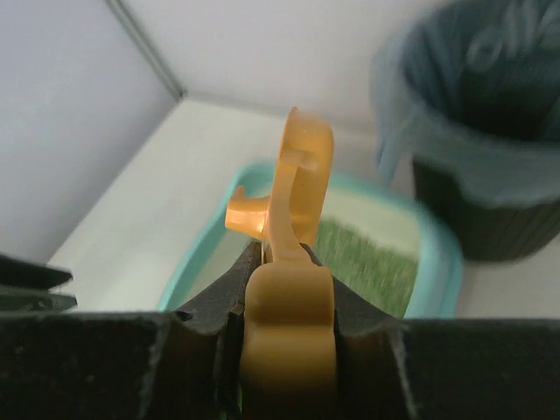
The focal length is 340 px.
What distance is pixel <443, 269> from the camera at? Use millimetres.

350 millimetres.

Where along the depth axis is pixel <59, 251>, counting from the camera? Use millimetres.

747 millimetres.

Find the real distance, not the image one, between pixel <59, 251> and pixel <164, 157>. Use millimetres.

311 millimetres.

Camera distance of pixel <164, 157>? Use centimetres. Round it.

80 centimetres.

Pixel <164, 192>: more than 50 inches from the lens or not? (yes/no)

No.

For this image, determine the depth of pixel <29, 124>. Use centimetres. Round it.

68 centimetres.

